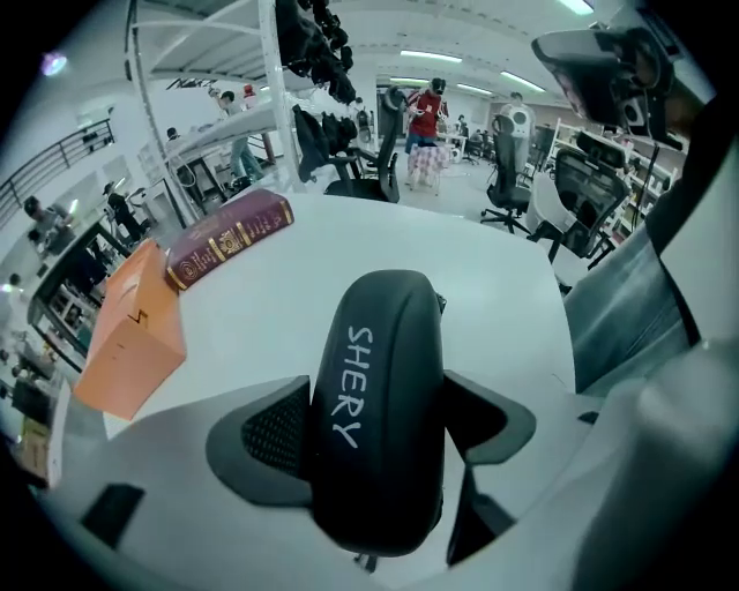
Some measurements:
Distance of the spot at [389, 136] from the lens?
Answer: 84.8 centimeters
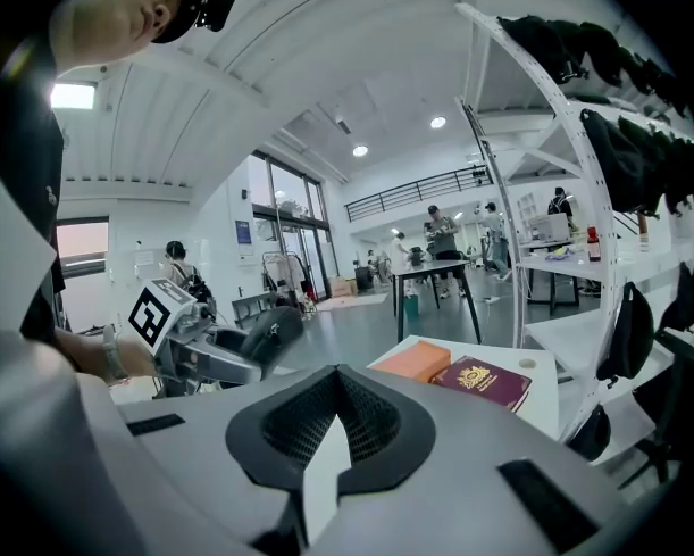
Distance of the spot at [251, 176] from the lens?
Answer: 349.0 centimeters
